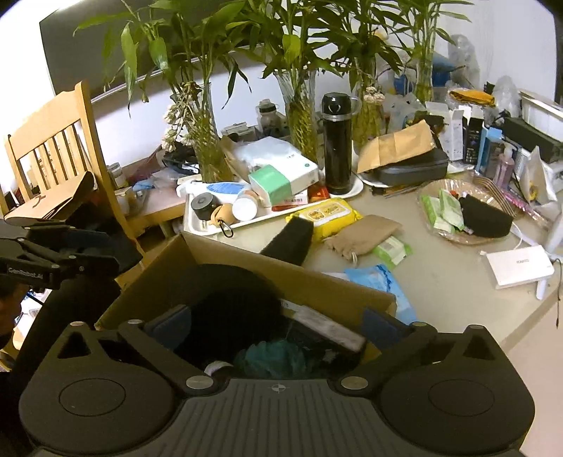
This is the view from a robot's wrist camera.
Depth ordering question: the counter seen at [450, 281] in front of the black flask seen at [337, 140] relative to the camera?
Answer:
yes
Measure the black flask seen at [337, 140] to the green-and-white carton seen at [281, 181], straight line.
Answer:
Around 0.155 metres, point to point.
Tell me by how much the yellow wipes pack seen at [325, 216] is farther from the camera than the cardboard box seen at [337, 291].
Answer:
Roughly 0.284 metres.
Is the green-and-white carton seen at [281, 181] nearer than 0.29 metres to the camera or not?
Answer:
no
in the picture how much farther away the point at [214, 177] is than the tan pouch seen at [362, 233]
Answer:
About 0.204 metres.
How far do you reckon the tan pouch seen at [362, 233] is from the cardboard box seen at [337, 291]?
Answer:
Best guess: 0.279 metres.
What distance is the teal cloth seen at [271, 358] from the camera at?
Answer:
Roughly 0.247 metres.
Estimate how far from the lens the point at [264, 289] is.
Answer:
About 0.260 metres from the camera.
